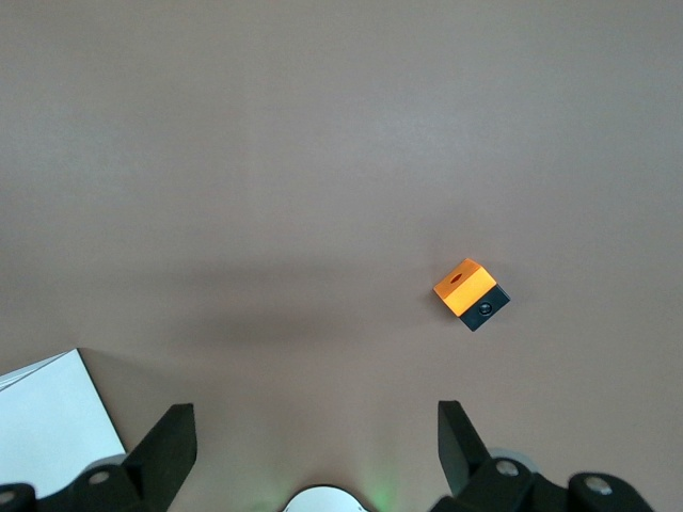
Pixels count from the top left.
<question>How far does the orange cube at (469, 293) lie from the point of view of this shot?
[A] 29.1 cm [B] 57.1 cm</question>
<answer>B</answer>
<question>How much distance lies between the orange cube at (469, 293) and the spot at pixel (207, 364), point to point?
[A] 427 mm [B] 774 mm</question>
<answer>A</answer>
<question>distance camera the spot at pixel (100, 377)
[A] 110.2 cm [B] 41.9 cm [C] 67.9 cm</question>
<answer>C</answer>
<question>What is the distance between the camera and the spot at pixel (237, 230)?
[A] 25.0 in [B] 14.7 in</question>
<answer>A</answer>
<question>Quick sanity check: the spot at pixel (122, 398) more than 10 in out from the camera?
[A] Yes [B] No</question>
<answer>A</answer>
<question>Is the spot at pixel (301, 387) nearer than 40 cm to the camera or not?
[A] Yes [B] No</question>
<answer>B</answer>
